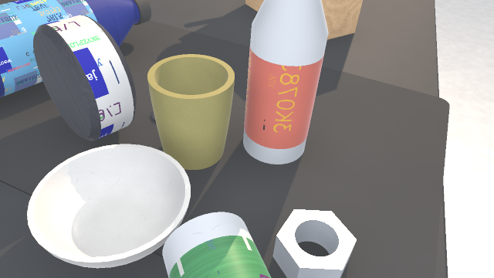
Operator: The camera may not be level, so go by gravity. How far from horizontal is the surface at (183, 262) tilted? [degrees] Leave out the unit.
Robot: 45
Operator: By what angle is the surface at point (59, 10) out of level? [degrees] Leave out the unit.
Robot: 35
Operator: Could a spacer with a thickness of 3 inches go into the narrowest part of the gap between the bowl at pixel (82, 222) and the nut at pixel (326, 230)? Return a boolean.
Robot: False
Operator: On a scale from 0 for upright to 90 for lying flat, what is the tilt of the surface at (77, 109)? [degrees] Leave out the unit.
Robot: 0
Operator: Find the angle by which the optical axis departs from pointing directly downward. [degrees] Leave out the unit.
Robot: 50
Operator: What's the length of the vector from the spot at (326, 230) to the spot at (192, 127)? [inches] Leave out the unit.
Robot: 4
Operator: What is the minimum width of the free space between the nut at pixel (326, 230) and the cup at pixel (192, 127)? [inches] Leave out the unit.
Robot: 3
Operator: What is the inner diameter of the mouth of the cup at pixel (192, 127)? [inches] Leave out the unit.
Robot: 2
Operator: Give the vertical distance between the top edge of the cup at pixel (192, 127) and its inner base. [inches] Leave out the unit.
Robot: 2
